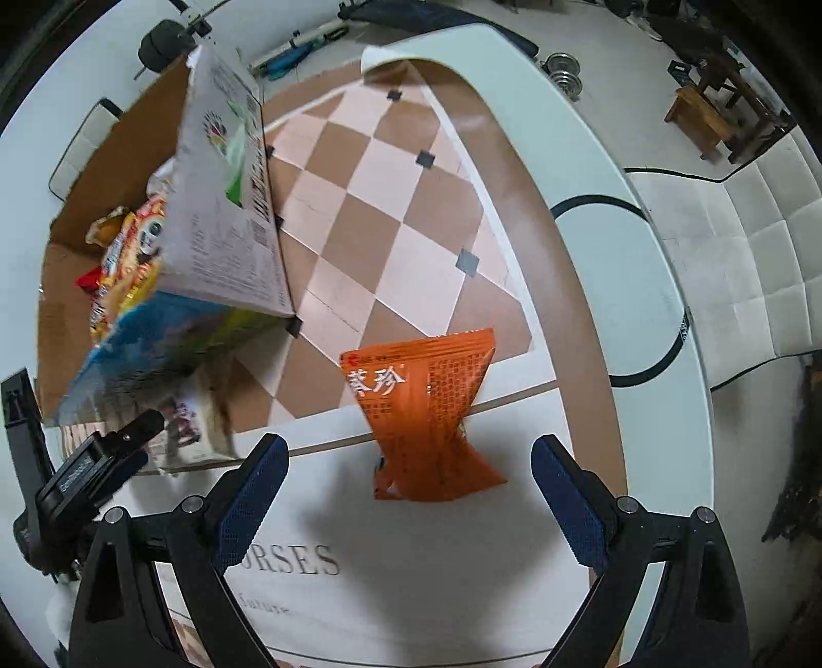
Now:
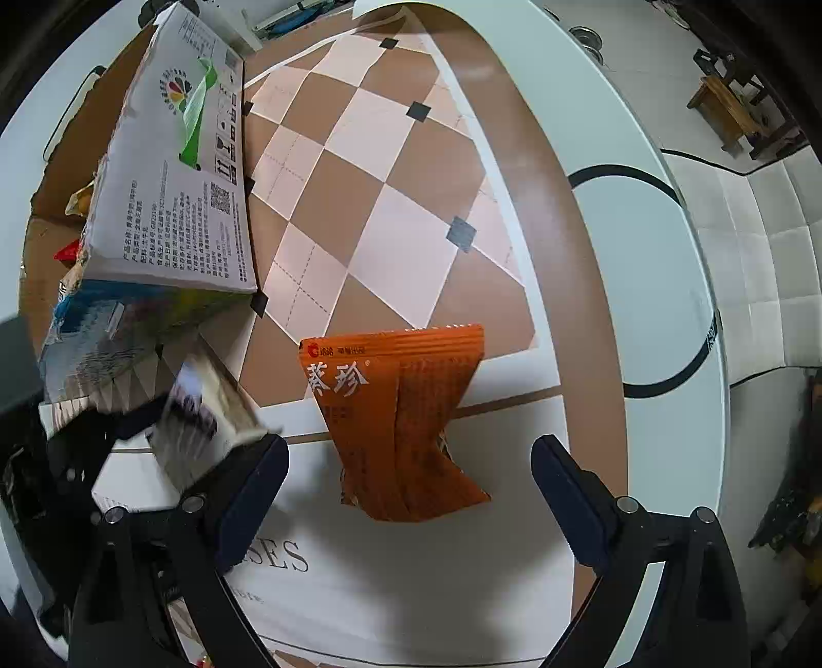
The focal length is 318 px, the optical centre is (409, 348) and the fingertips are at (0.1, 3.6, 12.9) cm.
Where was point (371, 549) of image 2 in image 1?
[398, 545]
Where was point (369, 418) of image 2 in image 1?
[405, 409]
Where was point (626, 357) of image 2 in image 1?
[610, 354]
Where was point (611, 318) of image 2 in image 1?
[594, 324]
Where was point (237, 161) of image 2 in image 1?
[267, 201]
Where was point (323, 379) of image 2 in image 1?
[364, 382]
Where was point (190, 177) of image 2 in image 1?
[236, 213]
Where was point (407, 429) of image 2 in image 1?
[439, 415]
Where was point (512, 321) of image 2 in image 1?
[513, 330]
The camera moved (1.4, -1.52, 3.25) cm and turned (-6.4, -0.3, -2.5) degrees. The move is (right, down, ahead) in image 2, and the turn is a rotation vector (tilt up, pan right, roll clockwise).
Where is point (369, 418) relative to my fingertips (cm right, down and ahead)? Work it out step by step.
Same point in image 1: (405, 409)
Lens distortion: small
With the camera's turn undone = (405, 409) rotated by (6.4, 0.3, 2.5) degrees = (405, 373)
Parallax in y = 373 - 418 = -45 px
Pixels from centre = 373 - 348 = 25 px
Depth = (focal length * move down - pixels from centre * move ahead) / parallax = (318 * (-1.52) - 25 * 3.25) / (-45) = (-483.36 - 81.25) / (-45) = -564.61 / (-45) = 12.5 cm
Right of the camera = (x - centre x) * depth / focal length = (369 - 409) * 12.5 / 318 = -1.6 cm
Down from the camera = (y - centre y) * depth / focal length = (418 - 348) * 12.5 / 318 = 2.8 cm
Offset = (right, down, depth) - fingertips = (-1.6, 2.8, 12.5) - (0.1, 3.6, 12.9) = (-1.7, -0.8, -0.4) cm
Between the fingers? yes
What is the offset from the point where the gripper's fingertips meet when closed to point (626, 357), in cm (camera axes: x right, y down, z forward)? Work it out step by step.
Same point in image 1: (610, 354)
Lens distortion: noticeable, but triangulation still works here
With the camera's turn undone = (610, 354) rotated by (6.4, 0.3, 2.5) degrees = (613, 327)
Parallax in y = 327 - 357 = -30 px
Pixels from centre = 327 - 348 = -21 px
Depth = (focal length * move down - pixels from centre * move ahead) / parallax = (318 * (-1.52) - (-21) * 3.25) / (-30) = (-483.36 - (-68.25)) / (-30) = -415.11 / (-30) = 13.8 cm
Right of the camera ~ 11.3 cm
Down from the camera ~ 0.5 cm
Offset = (right, down, depth) - fingertips = (11.3, 0.5, 13.8) - (0.1, 3.6, 12.9) = (11.2, -3.1, 0.9) cm
Between the fingers? no
